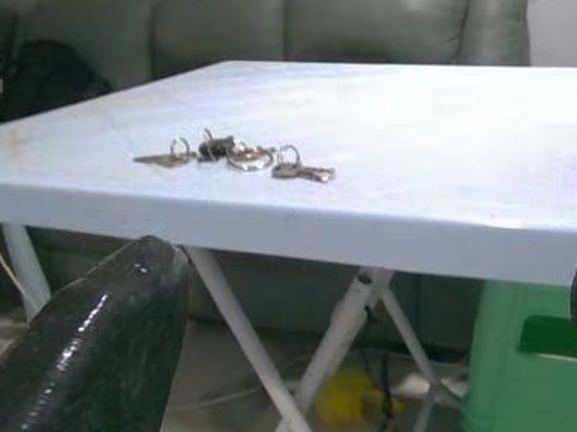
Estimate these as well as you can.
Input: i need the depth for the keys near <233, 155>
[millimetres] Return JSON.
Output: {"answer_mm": 570}
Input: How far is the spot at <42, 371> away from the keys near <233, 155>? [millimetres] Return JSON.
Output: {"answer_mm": 512}
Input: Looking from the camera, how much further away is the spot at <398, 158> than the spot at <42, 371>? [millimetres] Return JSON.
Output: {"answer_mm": 465}
